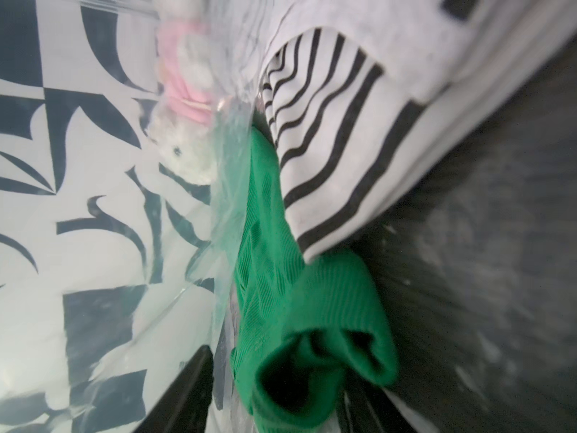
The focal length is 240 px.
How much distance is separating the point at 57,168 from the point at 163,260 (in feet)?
0.740

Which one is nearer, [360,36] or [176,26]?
[360,36]

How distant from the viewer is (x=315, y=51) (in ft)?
0.301

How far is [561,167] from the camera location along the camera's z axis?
3.8 centimetres

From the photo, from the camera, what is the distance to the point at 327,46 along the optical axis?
0.084m

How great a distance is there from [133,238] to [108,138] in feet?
0.567

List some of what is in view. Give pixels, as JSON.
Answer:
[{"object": "green ribbed garment", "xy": [302, 300]}]

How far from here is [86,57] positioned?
0.399 m

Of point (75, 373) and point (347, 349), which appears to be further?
point (75, 373)

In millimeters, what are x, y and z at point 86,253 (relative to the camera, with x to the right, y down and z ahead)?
(-363, 63, 428)

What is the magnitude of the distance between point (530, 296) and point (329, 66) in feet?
0.251

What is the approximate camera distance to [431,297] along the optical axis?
60mm

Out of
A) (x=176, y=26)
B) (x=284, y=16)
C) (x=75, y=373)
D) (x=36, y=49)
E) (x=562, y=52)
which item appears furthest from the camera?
(x=75, y=373)

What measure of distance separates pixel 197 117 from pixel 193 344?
1.396 feet

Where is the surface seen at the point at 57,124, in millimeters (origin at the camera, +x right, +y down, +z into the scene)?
(-388, -144, 398)

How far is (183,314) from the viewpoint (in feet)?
1.619

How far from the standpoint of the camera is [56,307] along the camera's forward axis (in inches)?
16.45

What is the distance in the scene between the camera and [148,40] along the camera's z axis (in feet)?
1.390
